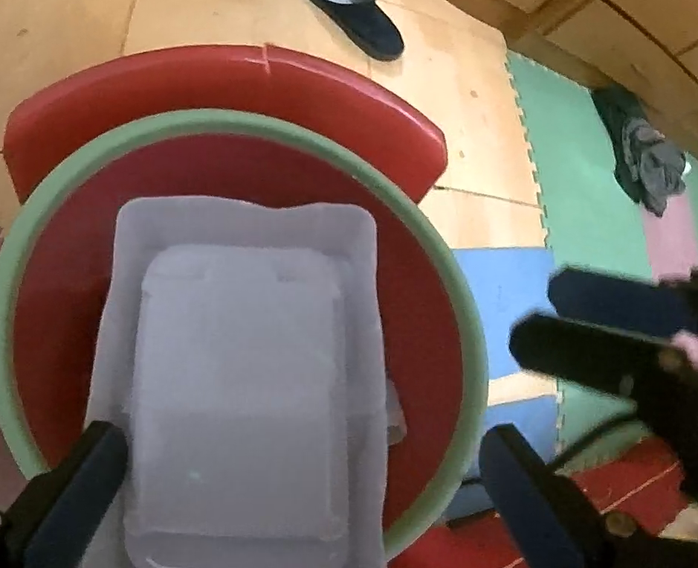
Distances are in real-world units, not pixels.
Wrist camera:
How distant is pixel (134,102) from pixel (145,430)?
roughly 181mm

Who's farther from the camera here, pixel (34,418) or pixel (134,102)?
Pixel (134,102) lies farther out.

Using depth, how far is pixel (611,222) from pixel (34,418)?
It comes to 1351mm.

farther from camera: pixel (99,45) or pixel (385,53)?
Pixel (385,53), it's more distant.

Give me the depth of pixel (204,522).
Its depth is about 91mm.

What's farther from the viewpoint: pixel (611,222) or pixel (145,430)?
Pixel (611,222) is the farther one.

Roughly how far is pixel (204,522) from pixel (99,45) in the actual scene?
~856mm

